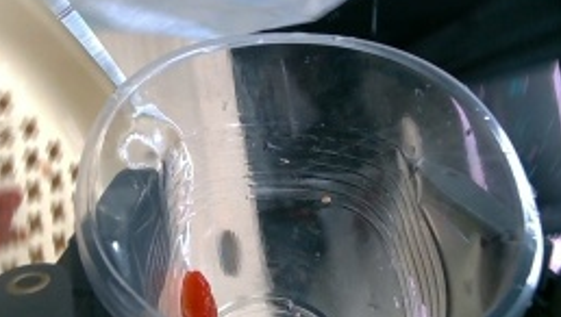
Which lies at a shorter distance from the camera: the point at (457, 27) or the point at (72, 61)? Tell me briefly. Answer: The point at (72, 61), by the look of it.
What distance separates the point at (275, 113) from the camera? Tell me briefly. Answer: Around 154 mm.
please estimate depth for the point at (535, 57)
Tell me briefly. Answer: Roughly 2126 mm.
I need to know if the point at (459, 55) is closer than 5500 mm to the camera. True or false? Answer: True
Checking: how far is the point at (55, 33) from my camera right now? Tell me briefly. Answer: 153 mm, roughly.
